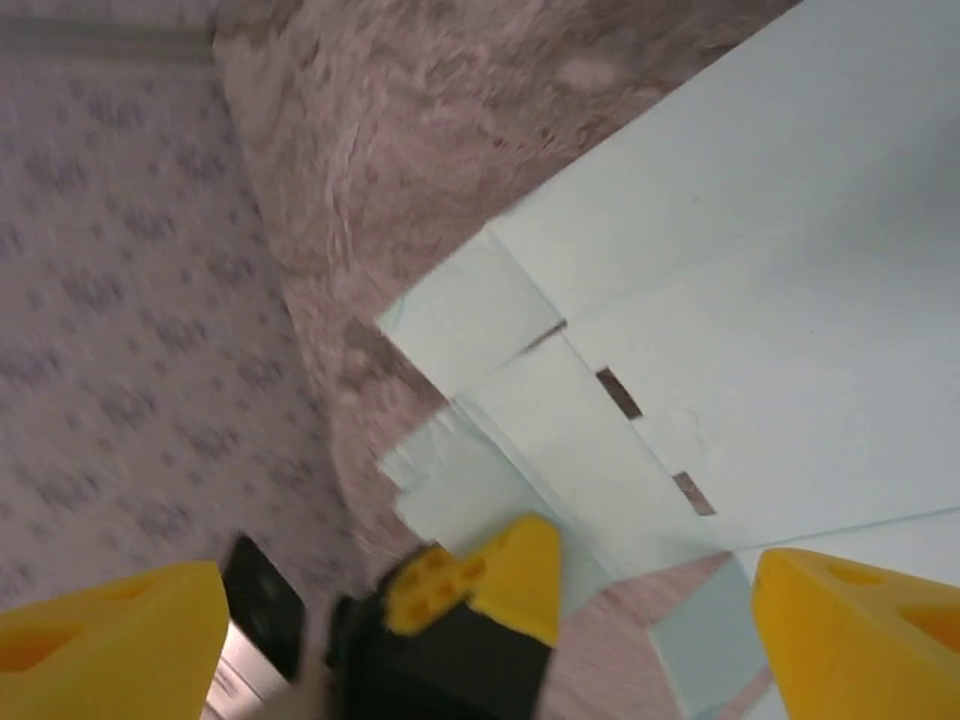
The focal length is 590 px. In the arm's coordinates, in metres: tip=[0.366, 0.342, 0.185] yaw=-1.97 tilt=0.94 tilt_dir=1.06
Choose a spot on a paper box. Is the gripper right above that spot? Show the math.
Paper box: pixel (735, 330)
Where the gripper would land: (813, 404)
Offset right in the image ~ -0.017 m
Offset up in the image ~ 0.019 m
Image right, in the arm's axes = (cos(yaw), sin(yaw)) = (cos(-1.97), sin(-1.97)) = (-0.389, -0.921)
Image up, in the arm's axes = (-sin(yaw), cos(yaw)) = (0.921, -0.389)
Move = offset right * image right + offset up * image up = -0.017 * (-0.389, -0.921) + 0.019 * (0.921, -0.389) = (0.024, 0.008) m
New position = tip + move = (0.366, 0.342) + (0.024, 0.008) = (0.390, 0.350) m
Length of the move = sqrt(0.024**2 + 0.008**2) = 0.025 m
Lined up (within 0.02 m)? 0.025 >= 0.02, so no
